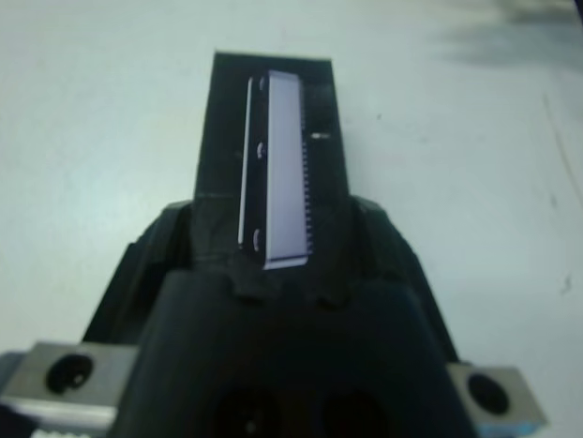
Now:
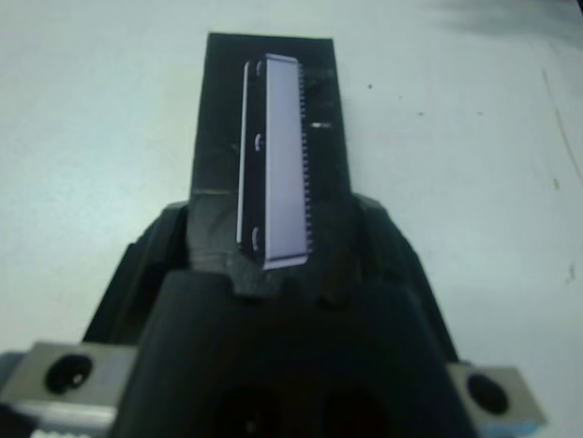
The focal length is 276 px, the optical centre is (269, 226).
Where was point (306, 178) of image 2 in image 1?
moved
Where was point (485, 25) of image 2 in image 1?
[488, 58]
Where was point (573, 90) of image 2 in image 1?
[573, 114]
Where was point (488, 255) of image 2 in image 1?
[489, 266]
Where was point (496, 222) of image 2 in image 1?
[496, 237]
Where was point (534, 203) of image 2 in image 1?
[533, 219]
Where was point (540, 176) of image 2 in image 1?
[539, 195]
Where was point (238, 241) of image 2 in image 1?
moved
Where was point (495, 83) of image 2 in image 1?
[497, 111]
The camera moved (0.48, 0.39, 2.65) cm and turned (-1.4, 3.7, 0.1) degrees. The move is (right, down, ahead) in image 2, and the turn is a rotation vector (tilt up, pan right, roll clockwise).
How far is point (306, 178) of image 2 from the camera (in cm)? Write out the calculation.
Match in image 1: it moved, so can't triangulate
Depth ~ 9.8 cm
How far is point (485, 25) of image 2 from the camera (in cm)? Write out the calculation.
Match in image 1: (488, 58)
Lens distortion: too large to triangulate
Depth ~ 17.0 cm
